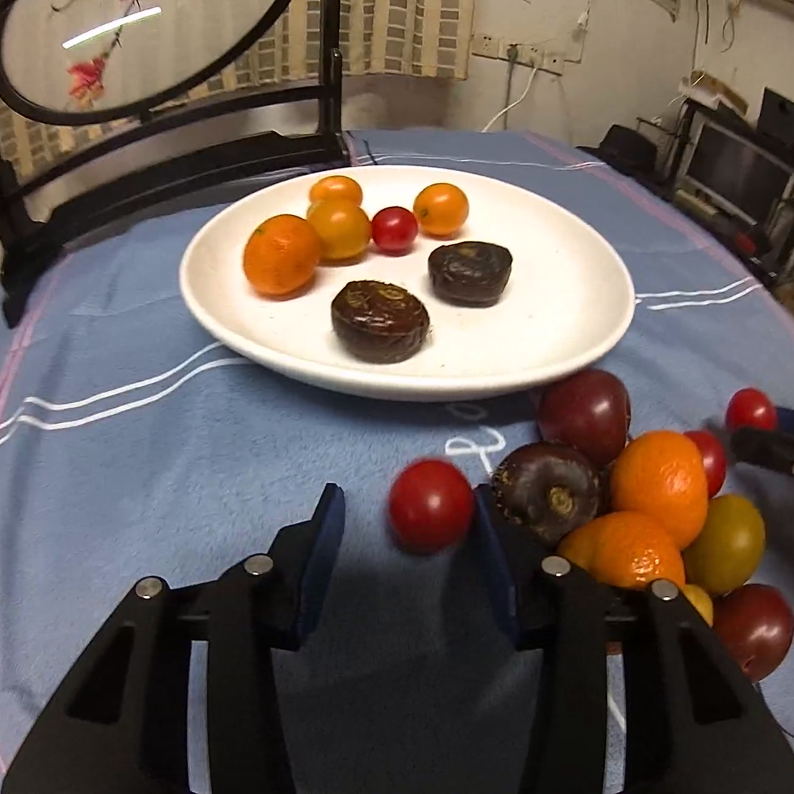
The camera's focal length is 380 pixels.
Operator: What's the distance to the white plate from the camera position (cm)? Just the number.
Robot: 19.5
Operator: How wide is the red cherry tomato at (429,502), for grasping purposes (cm)? Just the number.
Robot: 2.6
Operator: how far apart the white plate at (565,307) and the red cherry tomato at (429,502)
Report lengths in cm. Just the number.
Robot: 14.8
